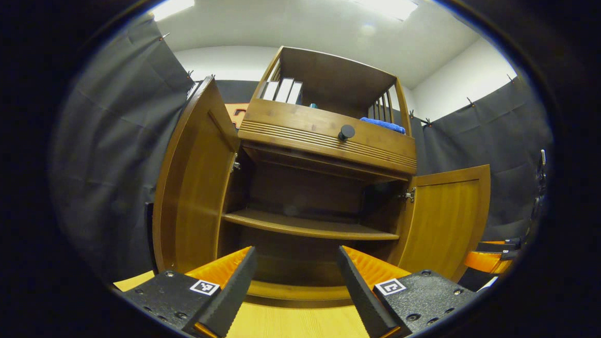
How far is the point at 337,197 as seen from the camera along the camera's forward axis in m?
0.743

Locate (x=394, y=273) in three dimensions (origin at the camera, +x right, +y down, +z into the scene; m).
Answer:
(0.062, 0.078, 0.075)

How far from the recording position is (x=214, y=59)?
4.822ft

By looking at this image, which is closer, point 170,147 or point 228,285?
point 228,285

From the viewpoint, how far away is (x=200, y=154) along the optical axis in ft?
0.623

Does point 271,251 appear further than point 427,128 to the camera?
No

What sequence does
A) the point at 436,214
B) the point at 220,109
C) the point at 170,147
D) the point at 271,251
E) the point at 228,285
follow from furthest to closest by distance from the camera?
the point at 271,251 > the point at 436,214 > the point at 220,109 > the point at 170,147 > the point at 228,285

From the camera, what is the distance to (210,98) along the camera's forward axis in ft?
0.549

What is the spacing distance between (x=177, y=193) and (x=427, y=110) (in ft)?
6.218

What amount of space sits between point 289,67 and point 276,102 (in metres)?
0.441

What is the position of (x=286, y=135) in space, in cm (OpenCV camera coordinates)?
(-3.7, -9.7, 41.6)

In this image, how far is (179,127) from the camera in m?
0.128

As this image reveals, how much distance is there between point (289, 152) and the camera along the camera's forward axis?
1.397 ft

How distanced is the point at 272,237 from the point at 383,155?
0.577 metres

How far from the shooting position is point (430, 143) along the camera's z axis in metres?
0.996

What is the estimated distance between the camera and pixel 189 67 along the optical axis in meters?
1.413

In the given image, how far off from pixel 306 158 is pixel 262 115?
182mm

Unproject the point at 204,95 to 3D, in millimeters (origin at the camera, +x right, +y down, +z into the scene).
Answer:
(-110, -95, 149)

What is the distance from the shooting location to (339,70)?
26.30 inches

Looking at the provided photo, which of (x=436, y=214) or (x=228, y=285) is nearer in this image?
(x=228, y=285)

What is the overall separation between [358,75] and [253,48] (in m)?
1.803

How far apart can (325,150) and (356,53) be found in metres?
2.054

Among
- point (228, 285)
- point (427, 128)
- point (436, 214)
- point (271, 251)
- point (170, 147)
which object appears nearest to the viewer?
point (228, 285)
